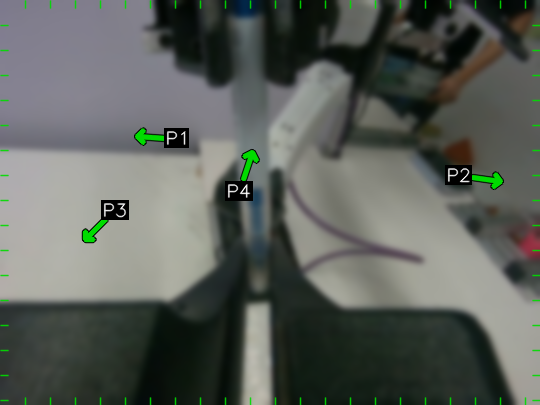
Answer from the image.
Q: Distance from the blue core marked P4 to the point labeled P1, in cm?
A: 63.7 cm
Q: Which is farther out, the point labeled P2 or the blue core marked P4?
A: the point labeled P2
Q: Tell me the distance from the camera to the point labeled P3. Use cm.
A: 46.3 cm
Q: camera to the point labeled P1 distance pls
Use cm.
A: 65.9 cm
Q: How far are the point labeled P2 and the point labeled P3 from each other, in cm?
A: 263.5 cm
